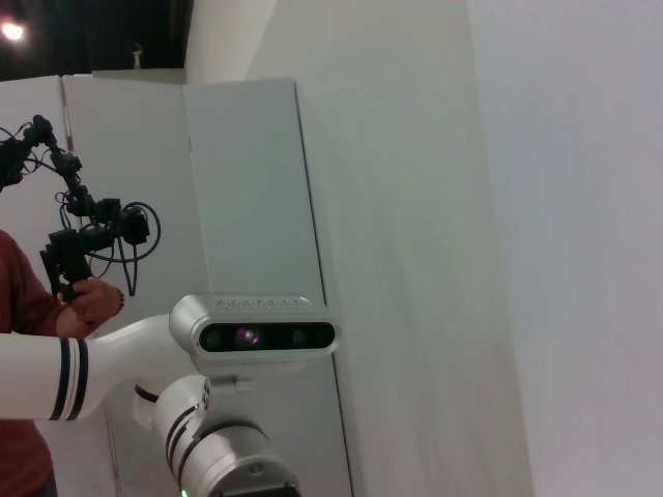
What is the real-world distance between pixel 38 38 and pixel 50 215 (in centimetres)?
314.8

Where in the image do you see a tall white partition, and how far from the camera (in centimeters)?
(249,187), 201.8 centimeters

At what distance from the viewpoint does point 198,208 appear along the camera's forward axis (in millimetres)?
1982

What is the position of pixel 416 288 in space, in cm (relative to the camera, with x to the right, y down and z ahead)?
(17.5, 8.5, 139.7)

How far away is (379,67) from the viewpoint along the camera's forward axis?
1474 mm

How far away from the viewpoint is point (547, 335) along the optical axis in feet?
2.37

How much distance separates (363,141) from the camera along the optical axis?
1609 mm

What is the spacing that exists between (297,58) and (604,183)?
158.6 cm

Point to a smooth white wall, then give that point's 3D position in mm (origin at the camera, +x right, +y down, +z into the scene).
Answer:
[558,259], at (239, 10, 684)

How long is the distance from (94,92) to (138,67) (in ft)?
9.12

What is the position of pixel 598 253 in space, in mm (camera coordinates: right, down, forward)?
(257, 3, 625)

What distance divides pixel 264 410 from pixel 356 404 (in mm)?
315

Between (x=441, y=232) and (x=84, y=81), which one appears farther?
(x=84, y=81)

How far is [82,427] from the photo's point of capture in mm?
1878

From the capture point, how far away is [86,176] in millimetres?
1921

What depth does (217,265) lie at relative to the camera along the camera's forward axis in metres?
1.98

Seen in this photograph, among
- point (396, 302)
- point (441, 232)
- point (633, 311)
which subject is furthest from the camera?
point (396, 302)

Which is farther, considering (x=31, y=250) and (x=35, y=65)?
(x=35, y=65)

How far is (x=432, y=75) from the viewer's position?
1.25 metres

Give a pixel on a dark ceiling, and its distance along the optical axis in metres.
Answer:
(104, 36), 4.487 metres
